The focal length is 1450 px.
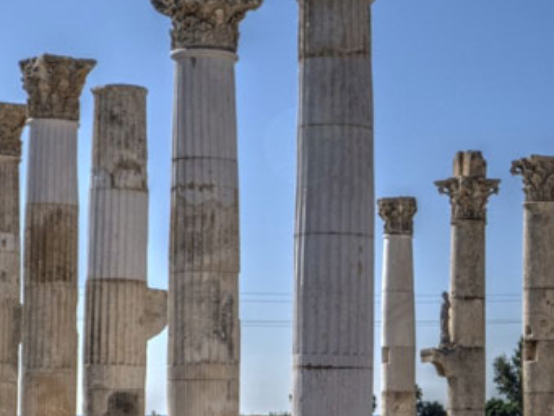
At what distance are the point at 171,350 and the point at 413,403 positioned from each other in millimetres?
13120

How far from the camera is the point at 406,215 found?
2721cm

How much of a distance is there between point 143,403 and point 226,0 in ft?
15.2

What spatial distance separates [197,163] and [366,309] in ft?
12.1

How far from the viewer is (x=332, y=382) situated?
11450mm

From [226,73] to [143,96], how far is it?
315cm

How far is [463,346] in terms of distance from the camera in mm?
26293

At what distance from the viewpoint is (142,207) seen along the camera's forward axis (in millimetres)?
17398

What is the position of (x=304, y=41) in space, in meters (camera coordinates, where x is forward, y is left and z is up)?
(12.12, -0.24, 1.37)

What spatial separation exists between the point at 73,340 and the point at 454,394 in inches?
394

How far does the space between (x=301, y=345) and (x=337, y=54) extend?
93.8 inches

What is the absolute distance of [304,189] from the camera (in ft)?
38.9

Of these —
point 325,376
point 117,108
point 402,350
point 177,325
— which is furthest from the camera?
point 402,350

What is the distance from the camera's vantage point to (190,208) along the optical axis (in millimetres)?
14719

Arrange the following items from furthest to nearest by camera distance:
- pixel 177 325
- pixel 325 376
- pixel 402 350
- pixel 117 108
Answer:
1. pixel 402 350
2. pixel 117 108
3. pixel 177 325
4. pixel 325 376

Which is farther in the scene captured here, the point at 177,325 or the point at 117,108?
the point at 117,108

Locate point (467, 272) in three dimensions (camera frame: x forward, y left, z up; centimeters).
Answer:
(2660, -350, -118)

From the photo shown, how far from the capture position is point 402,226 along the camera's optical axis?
89.4 feet

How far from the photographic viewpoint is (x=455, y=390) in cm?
2646

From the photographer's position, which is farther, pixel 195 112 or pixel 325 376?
pixel 195 112

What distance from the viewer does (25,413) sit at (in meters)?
18.4

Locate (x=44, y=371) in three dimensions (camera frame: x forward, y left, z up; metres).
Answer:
(18.30, 2.85, -2.03)

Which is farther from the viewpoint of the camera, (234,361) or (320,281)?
(234,361)
